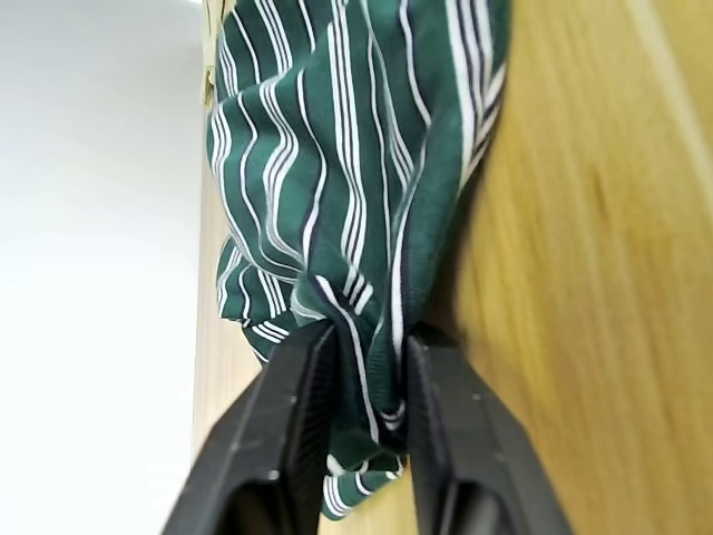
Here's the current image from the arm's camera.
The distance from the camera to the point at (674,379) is 6.2 centimeters.
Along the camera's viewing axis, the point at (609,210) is 7.0 centimeters out.
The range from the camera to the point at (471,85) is 7.6 centimeters.
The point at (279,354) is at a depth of 7.4 centimeters.
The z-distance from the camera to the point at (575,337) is 7.3 centimeters.
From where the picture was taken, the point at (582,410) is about 7.2 centimeters away.
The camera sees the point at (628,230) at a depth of 6.8 centimeters.
